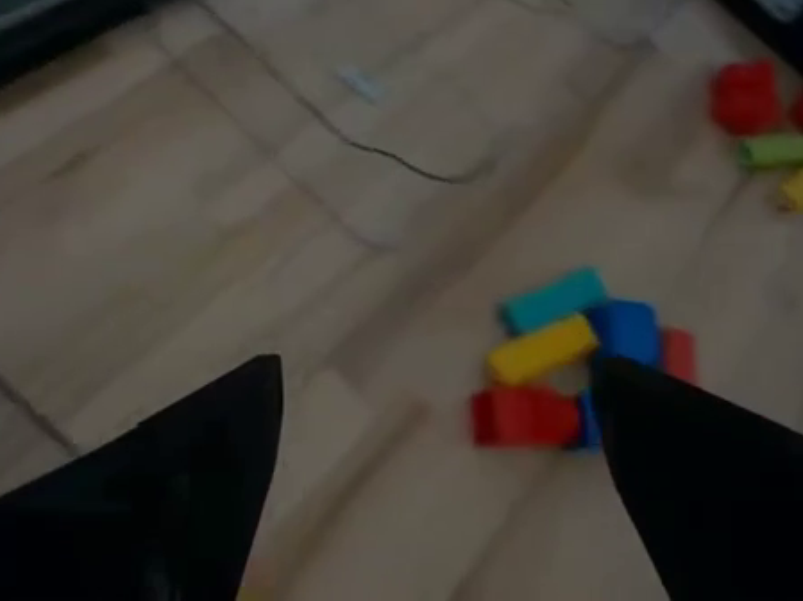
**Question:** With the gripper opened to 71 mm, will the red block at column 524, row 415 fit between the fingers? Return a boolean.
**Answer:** true

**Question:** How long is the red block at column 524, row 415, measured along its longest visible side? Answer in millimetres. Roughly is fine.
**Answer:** ~61 mm

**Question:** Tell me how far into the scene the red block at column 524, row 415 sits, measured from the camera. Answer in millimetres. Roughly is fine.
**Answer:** ~324 mm

